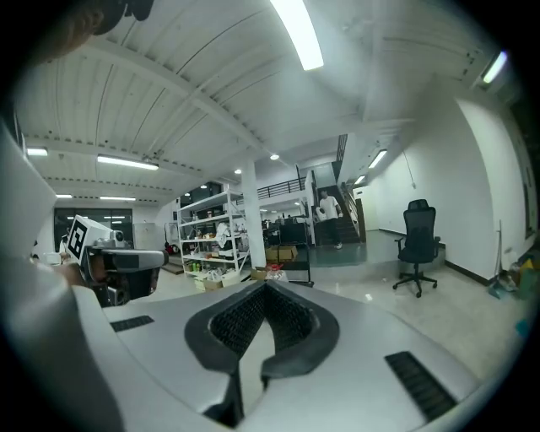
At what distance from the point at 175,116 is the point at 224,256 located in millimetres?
2531

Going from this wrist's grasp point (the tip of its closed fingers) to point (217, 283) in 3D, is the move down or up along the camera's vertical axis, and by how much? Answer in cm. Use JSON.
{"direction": "down", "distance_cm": 107.2}

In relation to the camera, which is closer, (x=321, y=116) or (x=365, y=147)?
(x=321, y=116)

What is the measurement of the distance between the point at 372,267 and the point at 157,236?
7.430m

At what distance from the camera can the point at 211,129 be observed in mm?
1856

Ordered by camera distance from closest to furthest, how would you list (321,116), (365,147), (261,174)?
(321,116) → (365,147) → (261,174)

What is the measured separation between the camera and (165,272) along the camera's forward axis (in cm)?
349.3

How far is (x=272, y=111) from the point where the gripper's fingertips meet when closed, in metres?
2.334

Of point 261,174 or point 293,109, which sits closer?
point 293,109

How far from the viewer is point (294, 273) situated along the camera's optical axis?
2400 millimetres

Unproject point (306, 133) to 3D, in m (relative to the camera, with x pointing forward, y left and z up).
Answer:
(2.109, -0.765, 1.601)

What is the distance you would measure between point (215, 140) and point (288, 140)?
142.9 cm

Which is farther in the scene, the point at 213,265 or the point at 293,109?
the point at 213,265

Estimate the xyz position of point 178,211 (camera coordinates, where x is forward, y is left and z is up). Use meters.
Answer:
(3.144, 2.450, 0.182)

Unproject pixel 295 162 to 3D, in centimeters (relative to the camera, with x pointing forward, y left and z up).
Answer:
(838.6, -204.7, 388.4)

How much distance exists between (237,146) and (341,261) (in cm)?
319.7

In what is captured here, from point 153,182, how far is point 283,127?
408.0 centimetres

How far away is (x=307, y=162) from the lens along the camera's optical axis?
338.38 inches

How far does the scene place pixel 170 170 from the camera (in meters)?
2.522

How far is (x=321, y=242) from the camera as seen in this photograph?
3.871 m

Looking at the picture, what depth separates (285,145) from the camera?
2326 mm

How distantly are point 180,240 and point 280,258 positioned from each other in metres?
2.737

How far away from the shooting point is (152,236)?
14.678 feet

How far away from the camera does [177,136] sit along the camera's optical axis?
1.761 m

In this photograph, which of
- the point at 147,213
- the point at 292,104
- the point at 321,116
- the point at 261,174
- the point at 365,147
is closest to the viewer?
the point at 292,104

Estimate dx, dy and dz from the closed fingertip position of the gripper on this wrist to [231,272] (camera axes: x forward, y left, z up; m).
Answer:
(1.989, 0.604, -0.914)

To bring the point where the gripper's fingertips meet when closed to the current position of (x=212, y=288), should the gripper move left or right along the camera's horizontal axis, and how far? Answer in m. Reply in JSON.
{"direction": "left", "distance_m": 0.963}
